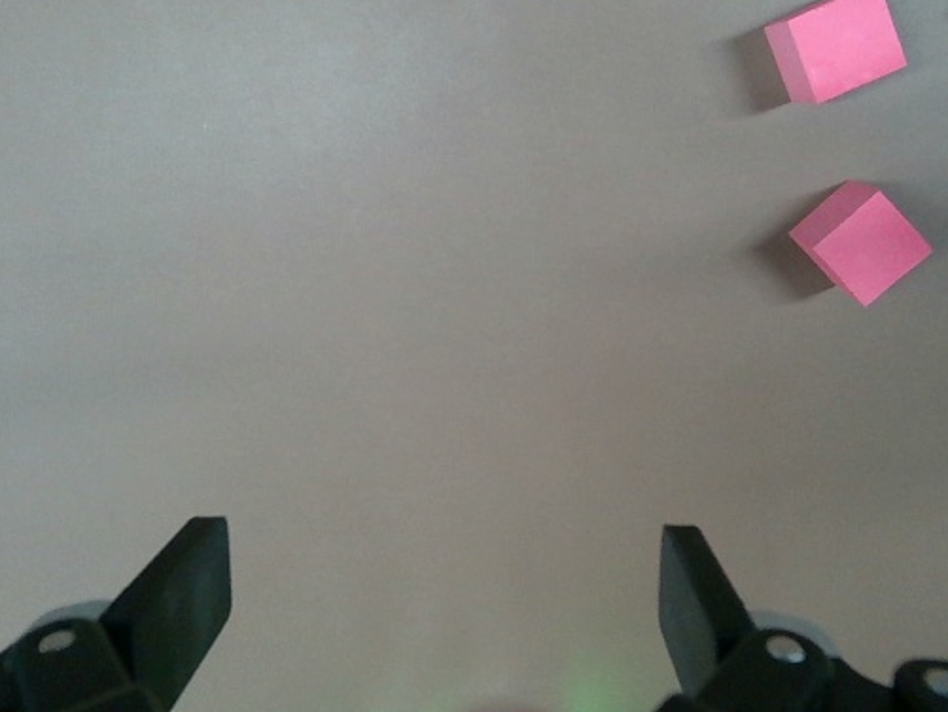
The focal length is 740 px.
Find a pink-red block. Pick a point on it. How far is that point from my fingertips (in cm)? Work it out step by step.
Where the fingertips would meet: pixel (446, 562), depth ≈ 16.4 cm
Pink-red block: pixel (867, 247), depth ≈ 51.0 cm
Forward = object depth - fingertip depth = 51.0 - 16.4 = 34.6 cm
Right of the fingertips ≈ 27.3 cm
Down from the fingertips ≈ -8.8 cm
Total distance = sqrt(forward^2 + right^2 + down^2) = sqrt(34.6^2 + 27.3^2 + (-8.8)^2) = 44.9 cm
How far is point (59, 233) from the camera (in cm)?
62.1
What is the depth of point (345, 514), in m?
0.67
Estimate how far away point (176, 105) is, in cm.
58.5
